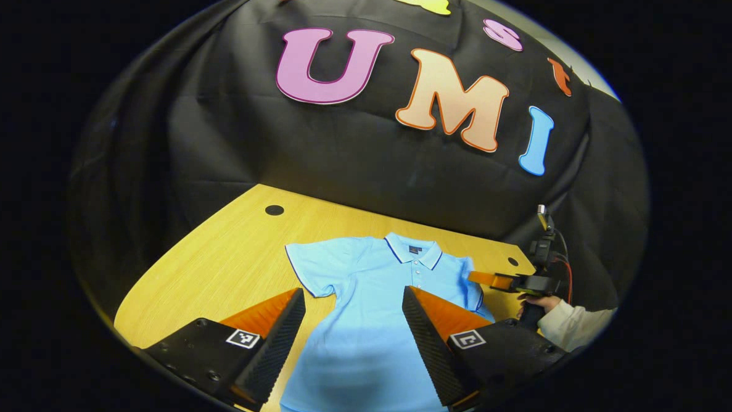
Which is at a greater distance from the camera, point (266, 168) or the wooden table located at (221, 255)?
Point (266, 168).
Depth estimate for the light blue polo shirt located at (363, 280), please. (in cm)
36.0 centimetres.
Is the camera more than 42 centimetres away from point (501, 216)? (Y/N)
Y.
